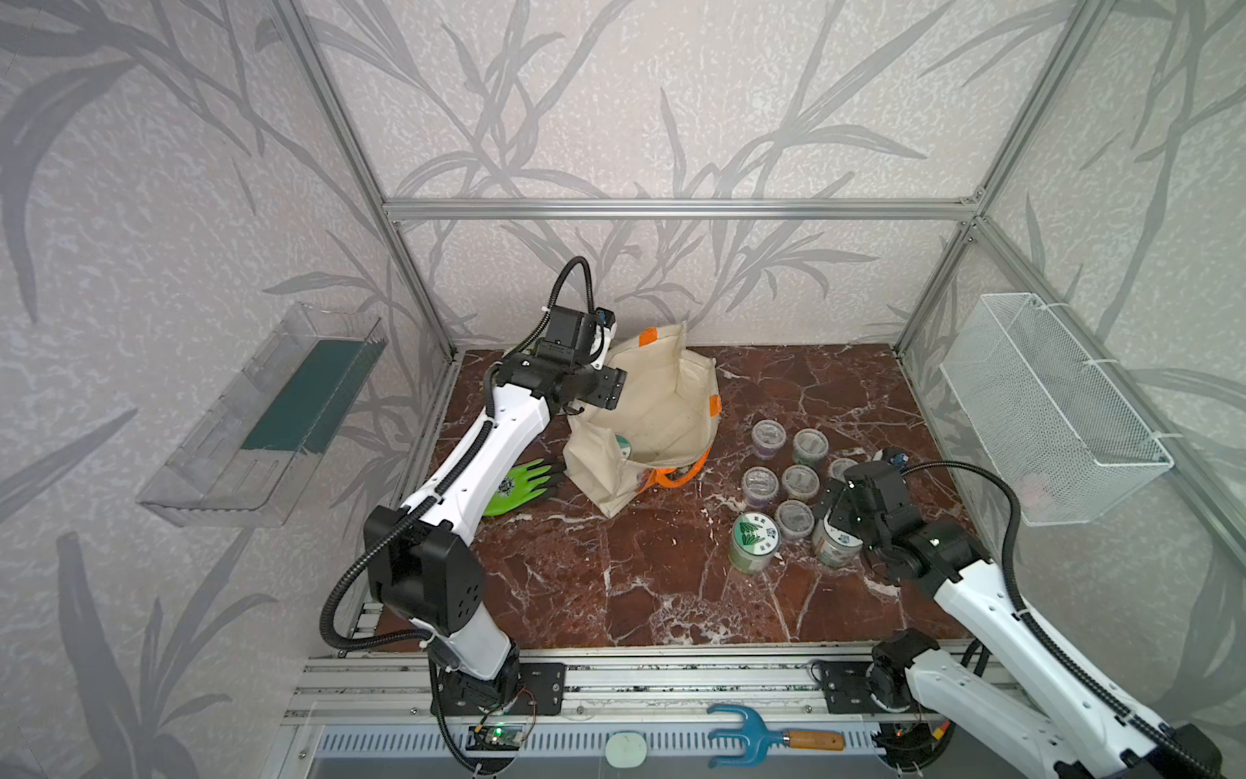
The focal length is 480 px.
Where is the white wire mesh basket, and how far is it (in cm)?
(1078, 459), 62.1 cm
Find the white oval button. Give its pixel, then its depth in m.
(624, 750), 0.681 m
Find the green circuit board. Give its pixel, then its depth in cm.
(481, 737), 72.7 cm
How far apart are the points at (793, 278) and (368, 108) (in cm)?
90.4
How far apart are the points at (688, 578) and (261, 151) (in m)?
0.949
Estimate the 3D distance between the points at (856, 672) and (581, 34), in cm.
110.3
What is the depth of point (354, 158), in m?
0.862
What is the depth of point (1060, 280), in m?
0.804
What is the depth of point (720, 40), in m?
0.765
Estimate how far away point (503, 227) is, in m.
1.009
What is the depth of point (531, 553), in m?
0.894
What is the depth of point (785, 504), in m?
0.893
